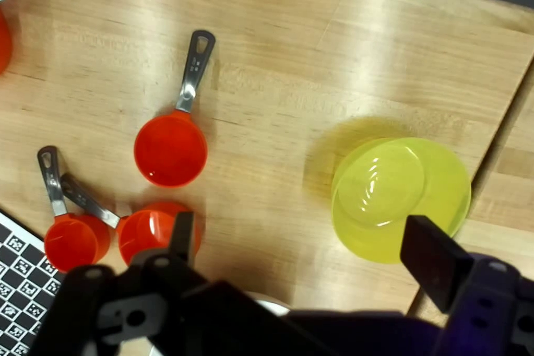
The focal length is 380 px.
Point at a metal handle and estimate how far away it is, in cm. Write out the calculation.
Position in the image: (201, 37)
Edges: (182, 110), (205, 31)
Span in the image = sqrt((205 - 182)^2 + (110 - 31)^2) = 82 px
Physical span ≈ 7.0 cm
Depth = focal length * physical span / span in the image = 380 * 7.0 / 82 = 32.4 cm
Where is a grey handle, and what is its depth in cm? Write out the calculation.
Position in the image: (48, 159)
Edges: (46, 146), (57, 215)
Span in the image = sqrt((57 - 46)^2 + (215 - 146)^2) = 70 px
Physical span ≈ 6.7 cm
Depth = focal length * physical span / span in the image = 380 * 6.7 / 70 = 36.4 cm
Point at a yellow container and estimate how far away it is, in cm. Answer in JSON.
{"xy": [401, 178], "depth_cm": 37.5}
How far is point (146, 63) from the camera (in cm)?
33.9
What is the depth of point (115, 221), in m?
0.377
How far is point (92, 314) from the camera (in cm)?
9.1
